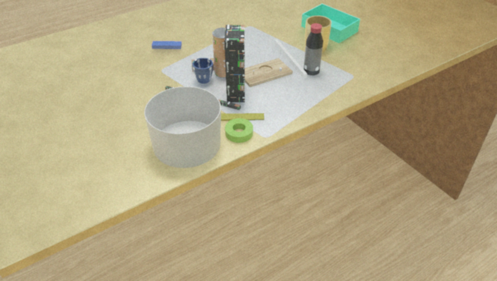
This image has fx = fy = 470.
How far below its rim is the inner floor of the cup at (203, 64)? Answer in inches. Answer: 1.9 inches
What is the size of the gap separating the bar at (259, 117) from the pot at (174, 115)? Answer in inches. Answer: 1.0 inches
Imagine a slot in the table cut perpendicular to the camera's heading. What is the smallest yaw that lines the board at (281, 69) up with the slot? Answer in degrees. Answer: 28°
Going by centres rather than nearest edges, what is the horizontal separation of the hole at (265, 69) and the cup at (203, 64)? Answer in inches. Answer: 7.1 inches
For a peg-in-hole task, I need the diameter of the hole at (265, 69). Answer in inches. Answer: 1.6 inches
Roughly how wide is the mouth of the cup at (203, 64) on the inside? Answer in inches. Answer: 2.0 inches
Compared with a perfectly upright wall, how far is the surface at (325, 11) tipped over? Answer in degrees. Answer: 0°
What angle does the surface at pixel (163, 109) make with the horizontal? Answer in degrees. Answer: 87°
